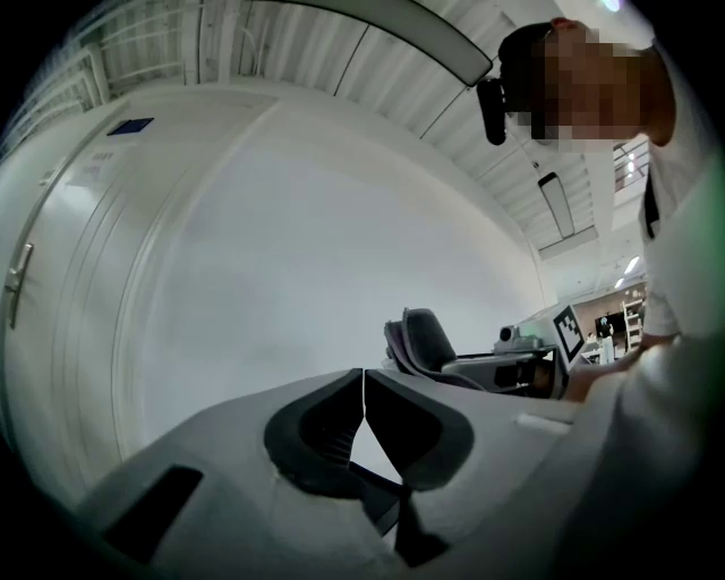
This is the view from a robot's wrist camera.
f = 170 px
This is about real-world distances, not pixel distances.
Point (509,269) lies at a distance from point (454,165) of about 984 millimetres.
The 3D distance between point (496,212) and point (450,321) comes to 1531 millimetres.
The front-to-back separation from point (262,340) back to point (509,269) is 741 millimetres.
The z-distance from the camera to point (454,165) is 1203 millimetres.
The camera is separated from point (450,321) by 606 millimetres.
